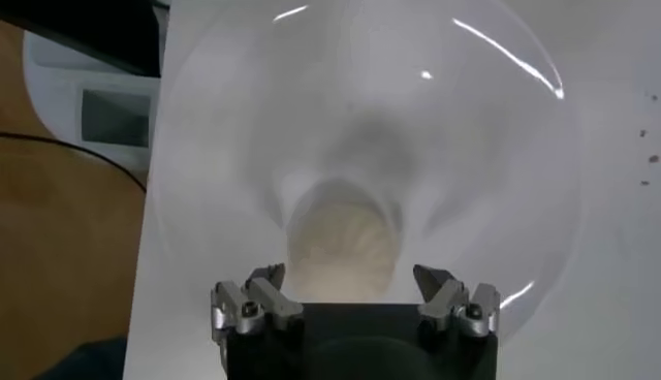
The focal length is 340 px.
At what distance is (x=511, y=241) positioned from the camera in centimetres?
26.4

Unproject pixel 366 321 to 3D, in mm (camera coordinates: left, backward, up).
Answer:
(-14, -154, -59)

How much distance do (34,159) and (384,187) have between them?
4.162 feet

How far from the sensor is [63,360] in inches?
33.61

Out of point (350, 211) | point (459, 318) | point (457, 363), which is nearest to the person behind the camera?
point (457, 363)

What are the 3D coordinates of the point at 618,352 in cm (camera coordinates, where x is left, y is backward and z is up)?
(-22.3, -26.4, -12.7)

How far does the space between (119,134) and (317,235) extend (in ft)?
2.606

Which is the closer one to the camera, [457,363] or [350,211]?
[457,363]

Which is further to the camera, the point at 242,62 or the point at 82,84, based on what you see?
the point at 82,84

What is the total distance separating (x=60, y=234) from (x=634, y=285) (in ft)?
4.422

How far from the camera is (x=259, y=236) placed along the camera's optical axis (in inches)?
10.60

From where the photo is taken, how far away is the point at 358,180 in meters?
0.270

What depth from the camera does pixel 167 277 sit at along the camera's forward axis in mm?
273

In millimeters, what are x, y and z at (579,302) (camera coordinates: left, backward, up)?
(-195, -266, -88)

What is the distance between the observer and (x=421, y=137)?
269 mm

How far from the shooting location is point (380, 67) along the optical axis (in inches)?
10.59

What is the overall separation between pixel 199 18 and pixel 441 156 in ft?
0.757

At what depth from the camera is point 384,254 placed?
244 mm

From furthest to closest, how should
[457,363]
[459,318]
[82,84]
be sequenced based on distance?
[82,84] > [459,318] > [457,363]

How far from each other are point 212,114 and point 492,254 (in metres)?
0.245

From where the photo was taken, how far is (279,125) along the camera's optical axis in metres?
0.271

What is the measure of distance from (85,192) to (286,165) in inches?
42.40
